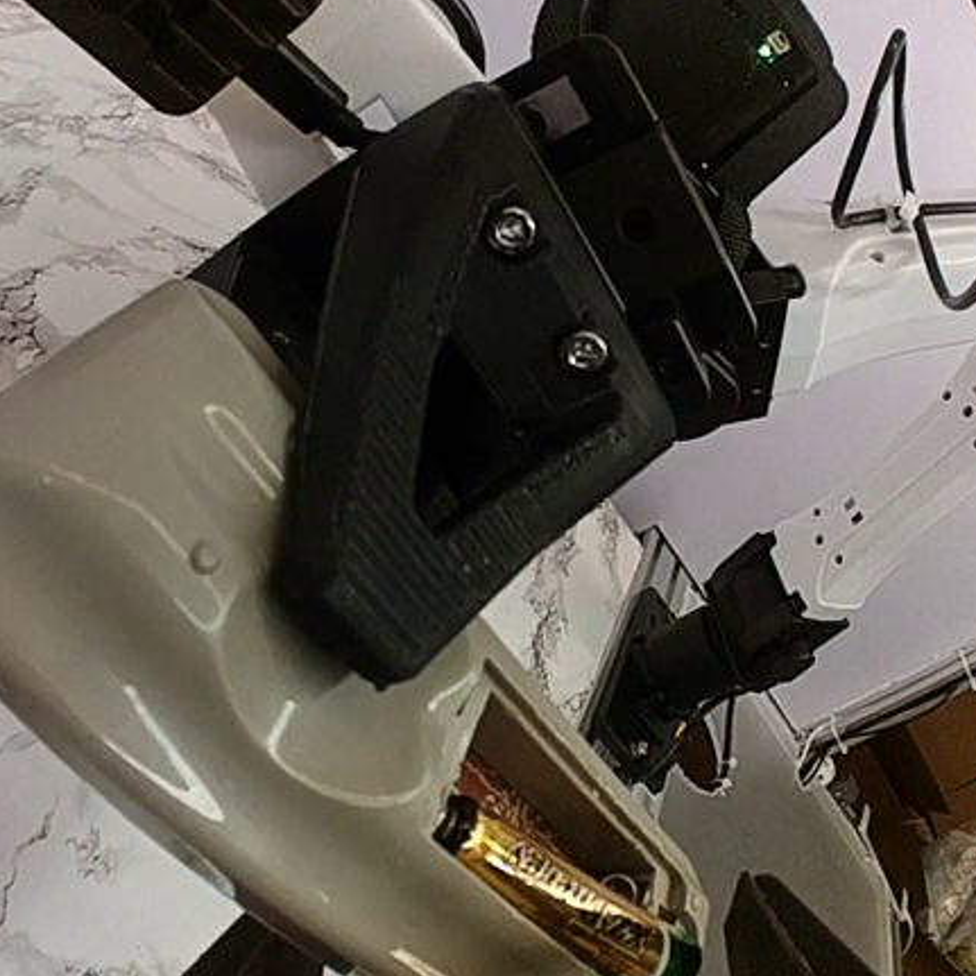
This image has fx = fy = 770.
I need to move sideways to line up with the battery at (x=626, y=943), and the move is 13 mm right.
